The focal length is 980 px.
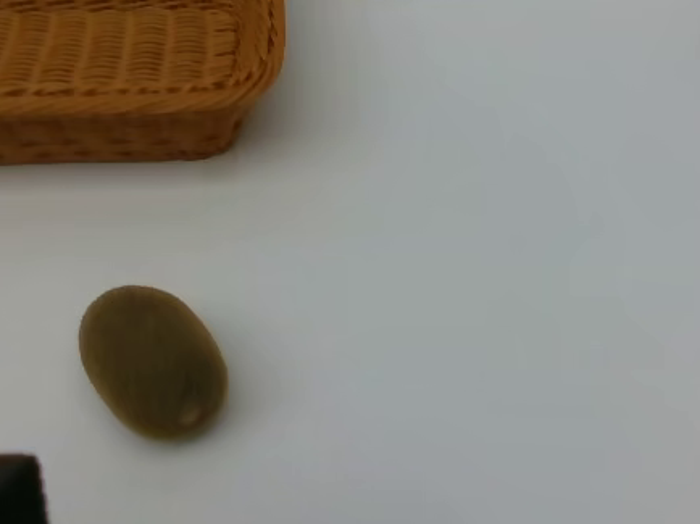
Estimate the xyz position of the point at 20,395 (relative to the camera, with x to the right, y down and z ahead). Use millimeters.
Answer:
(-146, 59, 447)

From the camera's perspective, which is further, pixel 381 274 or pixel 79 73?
pixel 79 73

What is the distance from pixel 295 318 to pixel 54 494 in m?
0.133

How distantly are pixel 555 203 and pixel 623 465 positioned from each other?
163mm

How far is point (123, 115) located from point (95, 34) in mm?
166

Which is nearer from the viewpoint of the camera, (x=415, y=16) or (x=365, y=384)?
(x=365, y=384)

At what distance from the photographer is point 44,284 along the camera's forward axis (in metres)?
0.491

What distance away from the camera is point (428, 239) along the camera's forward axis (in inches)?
20.23

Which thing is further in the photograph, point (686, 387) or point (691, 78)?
point (691, 78)

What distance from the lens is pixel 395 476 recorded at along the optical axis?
419mm

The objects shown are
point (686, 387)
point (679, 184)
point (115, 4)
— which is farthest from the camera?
point (115, 4)

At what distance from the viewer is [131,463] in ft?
1.392

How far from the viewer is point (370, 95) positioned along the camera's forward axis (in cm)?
59.5

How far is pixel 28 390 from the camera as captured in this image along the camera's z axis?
1.475 feet

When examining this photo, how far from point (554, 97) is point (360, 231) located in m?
0.166

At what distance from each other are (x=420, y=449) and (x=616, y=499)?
85mm

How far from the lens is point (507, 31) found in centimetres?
64.2

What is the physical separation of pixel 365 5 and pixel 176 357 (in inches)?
13.16

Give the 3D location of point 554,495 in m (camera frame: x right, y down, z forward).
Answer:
(0.085, 0.098, 0.411)

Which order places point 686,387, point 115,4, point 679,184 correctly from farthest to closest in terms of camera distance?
point 115,4, point 679,184, point 686,387

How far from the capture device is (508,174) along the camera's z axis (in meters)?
0.548

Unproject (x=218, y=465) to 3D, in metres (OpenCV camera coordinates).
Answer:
(-0.056, 0.086, 0.424)

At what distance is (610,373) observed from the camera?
0.454 meters
